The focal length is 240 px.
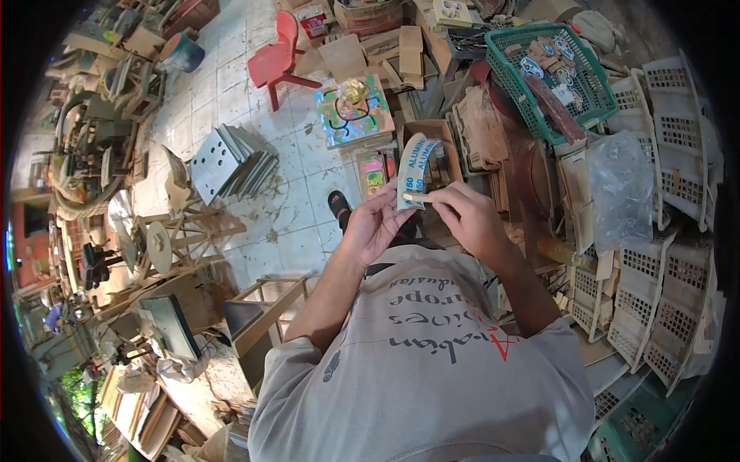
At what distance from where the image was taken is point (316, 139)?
1.30m

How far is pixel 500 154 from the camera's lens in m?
0.73

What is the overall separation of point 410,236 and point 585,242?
92.3 centimetres

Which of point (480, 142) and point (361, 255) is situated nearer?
point (361, 255)

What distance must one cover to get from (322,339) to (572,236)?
1.765 feet

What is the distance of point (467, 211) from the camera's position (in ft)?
0.91

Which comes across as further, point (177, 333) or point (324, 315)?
point (177, 333)

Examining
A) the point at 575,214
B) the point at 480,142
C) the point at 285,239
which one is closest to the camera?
the point at 575,214

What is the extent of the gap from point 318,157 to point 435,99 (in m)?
0.75

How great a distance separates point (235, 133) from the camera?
106.6 cm

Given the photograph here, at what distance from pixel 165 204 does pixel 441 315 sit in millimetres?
2153

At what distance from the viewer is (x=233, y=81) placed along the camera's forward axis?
50.33 inches

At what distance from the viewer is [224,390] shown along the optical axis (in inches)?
65.08

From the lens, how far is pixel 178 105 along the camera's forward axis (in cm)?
130.7

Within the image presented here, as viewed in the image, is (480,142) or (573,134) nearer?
(573,134)

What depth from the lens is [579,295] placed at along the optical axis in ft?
1.69

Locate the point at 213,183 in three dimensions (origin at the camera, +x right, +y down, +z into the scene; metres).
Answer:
(-0.817, -0.273, 1.009)

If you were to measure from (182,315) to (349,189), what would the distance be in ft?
3.64

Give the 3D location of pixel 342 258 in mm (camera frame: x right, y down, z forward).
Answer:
(-42, 32, 343)

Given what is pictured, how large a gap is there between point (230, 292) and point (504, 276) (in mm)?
1696

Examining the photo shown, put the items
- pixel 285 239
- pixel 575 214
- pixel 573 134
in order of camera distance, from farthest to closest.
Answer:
pixel 285 239 → pixel 575 214 → pixel 573 134

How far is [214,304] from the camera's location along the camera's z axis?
4.614 feet

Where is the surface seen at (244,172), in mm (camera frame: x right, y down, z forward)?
(-698, -349, 1136)
